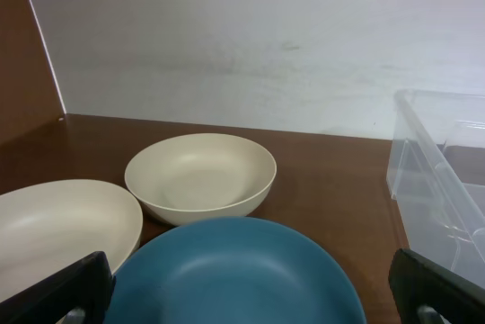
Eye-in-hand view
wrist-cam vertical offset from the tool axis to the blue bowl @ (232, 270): Down: 6.1 inches
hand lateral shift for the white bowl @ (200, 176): Left: 3.3 inches
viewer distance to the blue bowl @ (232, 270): 11.5 inches
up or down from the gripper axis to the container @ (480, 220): Down
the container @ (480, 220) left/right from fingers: Right: 5.3 inches
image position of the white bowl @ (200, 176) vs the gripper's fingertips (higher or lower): Higher
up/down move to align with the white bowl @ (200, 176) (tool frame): Down: 5.8 inches
